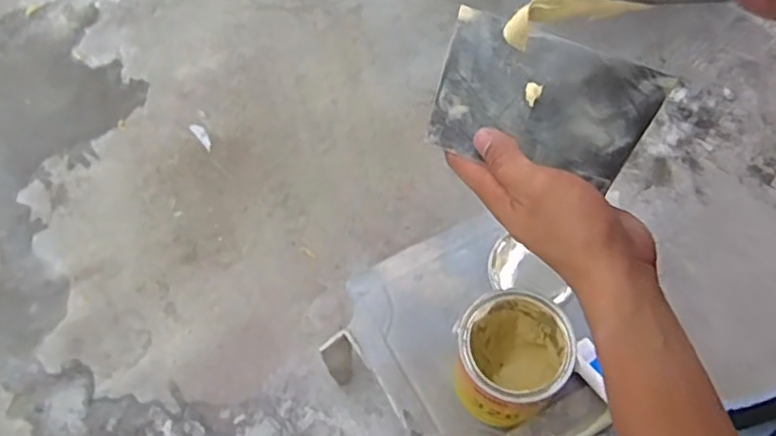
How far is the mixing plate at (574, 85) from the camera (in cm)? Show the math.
Opposite edges: (441, 73), (645, 133)
Physical size: about 13.3 cm
Size in pixels = sqrt((645 - 441)^2 + (133 - 73)^2) = 213 px
Focal length: about 670 px
Depth = focal length * physical size / size in pixels = 670 * 13.3 / 213 = 41.8 cm
